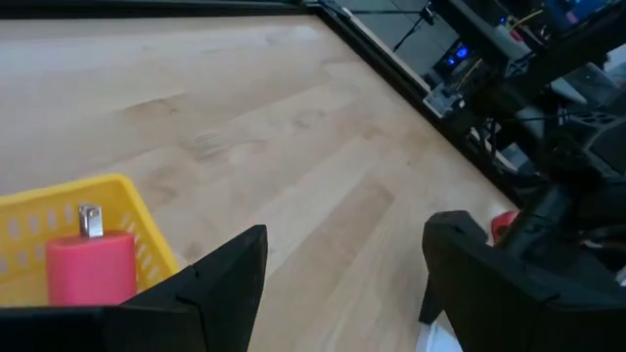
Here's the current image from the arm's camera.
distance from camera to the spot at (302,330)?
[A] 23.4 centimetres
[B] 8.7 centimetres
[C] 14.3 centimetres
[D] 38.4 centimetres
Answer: A
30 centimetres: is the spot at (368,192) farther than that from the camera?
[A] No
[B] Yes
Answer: B
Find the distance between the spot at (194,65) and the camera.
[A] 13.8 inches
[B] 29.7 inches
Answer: A
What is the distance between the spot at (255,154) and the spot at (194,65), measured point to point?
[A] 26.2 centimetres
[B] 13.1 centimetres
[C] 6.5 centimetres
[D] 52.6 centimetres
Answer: B
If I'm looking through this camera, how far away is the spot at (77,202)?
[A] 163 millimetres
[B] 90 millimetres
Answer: A
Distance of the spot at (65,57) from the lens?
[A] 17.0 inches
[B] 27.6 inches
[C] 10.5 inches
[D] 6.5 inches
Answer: C
